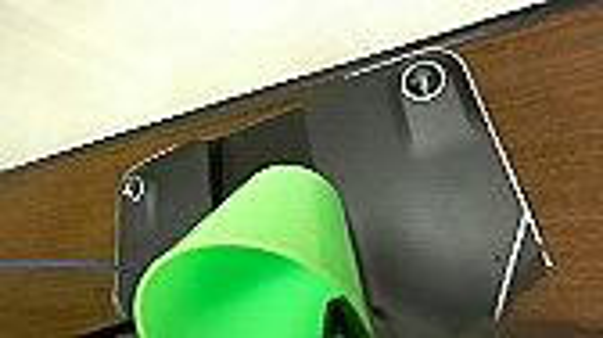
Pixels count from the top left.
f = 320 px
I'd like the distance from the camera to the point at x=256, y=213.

It's roughly 0.142 metres from the lens.

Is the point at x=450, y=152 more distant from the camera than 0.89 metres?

Nope.

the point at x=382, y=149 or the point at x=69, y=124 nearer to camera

I'd say the point at x=382, y=149.

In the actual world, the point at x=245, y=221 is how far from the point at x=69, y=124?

It's about 1.121 metres.

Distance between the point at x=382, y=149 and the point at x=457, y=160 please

0.091 metres or so.

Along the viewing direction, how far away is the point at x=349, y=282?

I'd estimate 0.128 metres.

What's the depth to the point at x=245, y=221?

Approximately 0.134 metres.

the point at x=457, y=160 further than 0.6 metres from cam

Nope.

